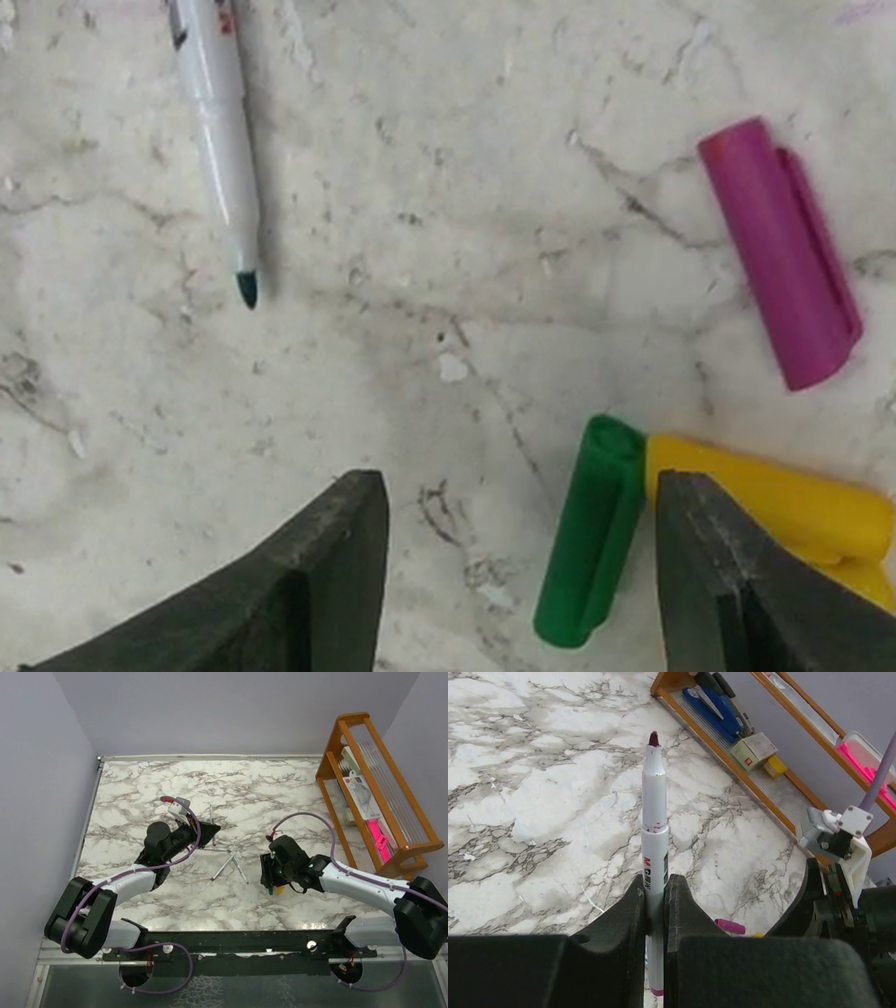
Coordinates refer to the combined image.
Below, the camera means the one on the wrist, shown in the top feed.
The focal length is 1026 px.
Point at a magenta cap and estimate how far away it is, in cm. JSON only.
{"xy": [779, 248], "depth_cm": 15.5}
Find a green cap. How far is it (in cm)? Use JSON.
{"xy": [591, 529], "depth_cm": 17.6}
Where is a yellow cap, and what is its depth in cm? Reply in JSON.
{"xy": [771, 493], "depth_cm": 16.9}
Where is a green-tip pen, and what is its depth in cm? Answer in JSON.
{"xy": [196, 29], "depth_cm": 16.4}
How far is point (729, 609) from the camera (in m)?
0.092
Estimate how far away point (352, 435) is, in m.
0.191
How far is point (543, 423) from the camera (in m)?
0.181
